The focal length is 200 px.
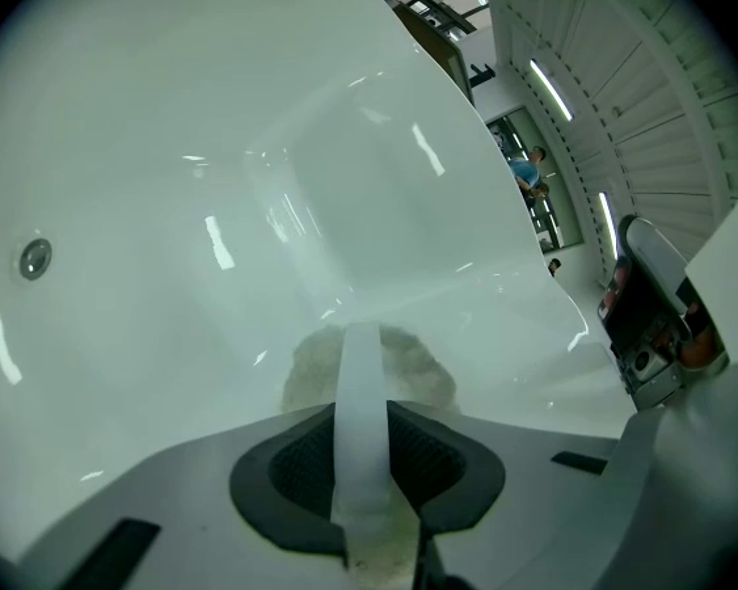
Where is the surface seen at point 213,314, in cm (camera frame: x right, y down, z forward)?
(-26.4, 2.9, 28.1)

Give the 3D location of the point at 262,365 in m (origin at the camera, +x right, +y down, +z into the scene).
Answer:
(-0.197, 0.130, 0.327)

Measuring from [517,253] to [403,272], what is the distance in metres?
0.26

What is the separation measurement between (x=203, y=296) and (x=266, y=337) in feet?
0.44

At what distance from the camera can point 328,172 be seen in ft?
1.38

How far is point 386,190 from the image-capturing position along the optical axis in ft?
1.33

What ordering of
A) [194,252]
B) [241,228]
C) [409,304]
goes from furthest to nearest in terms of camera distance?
[409,304]
[241,228]
[194,252]

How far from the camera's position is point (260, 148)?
14.53 inches

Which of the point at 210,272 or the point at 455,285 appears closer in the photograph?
the point at 210,272

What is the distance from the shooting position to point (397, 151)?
1.241 ft

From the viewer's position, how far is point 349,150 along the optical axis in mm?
397

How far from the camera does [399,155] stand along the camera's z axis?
1.247ft

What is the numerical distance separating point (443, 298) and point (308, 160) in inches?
18.00

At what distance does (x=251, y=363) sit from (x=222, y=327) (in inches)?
3.29

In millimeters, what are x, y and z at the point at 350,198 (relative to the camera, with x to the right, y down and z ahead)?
(-40, -219, 426)

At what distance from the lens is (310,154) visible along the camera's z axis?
1.364 ft

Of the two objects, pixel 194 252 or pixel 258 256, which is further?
pixel 258 256

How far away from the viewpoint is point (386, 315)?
17.81 inches

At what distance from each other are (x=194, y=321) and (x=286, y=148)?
43.6 cm

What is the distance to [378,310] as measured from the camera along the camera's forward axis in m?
0.46

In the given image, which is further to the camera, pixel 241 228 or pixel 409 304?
pixel 409 304

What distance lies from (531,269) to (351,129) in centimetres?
50.7

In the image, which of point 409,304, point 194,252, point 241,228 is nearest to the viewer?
point 194,252
